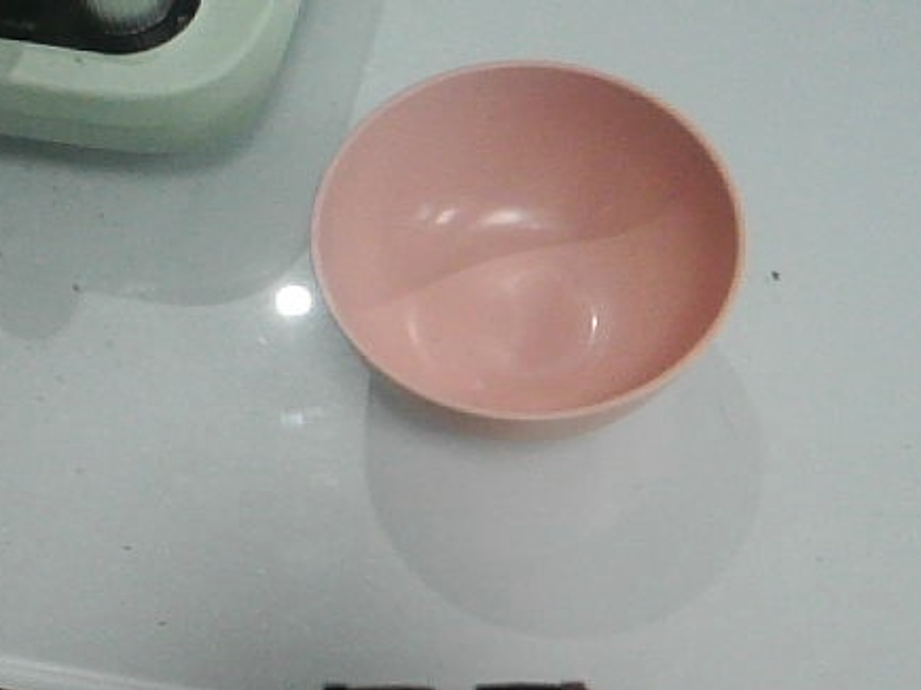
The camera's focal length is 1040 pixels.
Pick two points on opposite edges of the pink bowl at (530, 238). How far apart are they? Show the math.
Real size ~ 13.4 cm
Edges: (312, 242), (739, 242)
Size in pixels = 739 - 312 = 427 px
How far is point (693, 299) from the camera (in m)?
0.345
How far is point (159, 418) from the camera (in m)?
0.366
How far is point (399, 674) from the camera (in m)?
0.328
